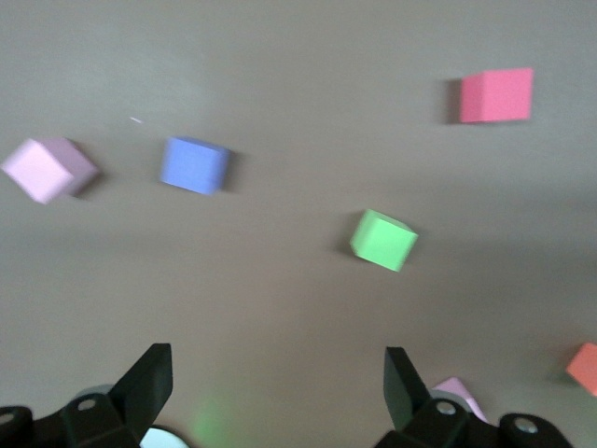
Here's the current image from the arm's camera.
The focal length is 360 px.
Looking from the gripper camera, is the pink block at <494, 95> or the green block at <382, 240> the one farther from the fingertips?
The pink block
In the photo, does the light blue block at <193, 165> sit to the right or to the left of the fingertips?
Left
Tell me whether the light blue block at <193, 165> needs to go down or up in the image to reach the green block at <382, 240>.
Down
